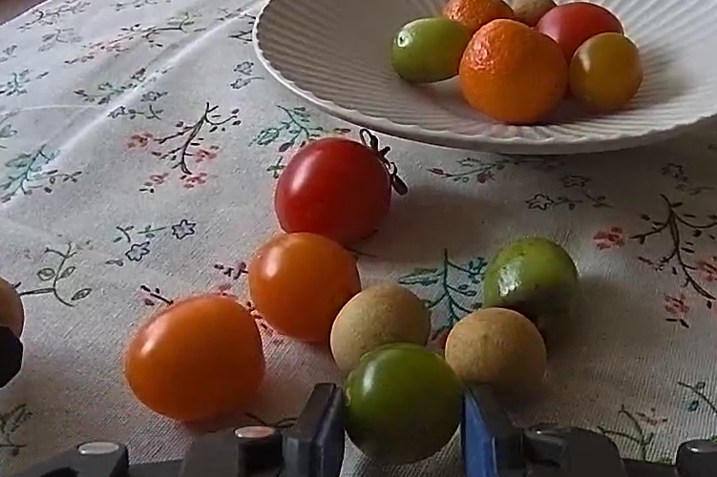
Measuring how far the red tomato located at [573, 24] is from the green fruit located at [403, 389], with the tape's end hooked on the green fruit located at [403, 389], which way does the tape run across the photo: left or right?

Right

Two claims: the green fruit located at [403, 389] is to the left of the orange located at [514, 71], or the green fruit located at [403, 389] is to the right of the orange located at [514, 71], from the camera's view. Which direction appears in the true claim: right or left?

Left

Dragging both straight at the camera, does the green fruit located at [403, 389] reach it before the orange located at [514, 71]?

Yes

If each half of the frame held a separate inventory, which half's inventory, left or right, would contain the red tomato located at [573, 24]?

Right

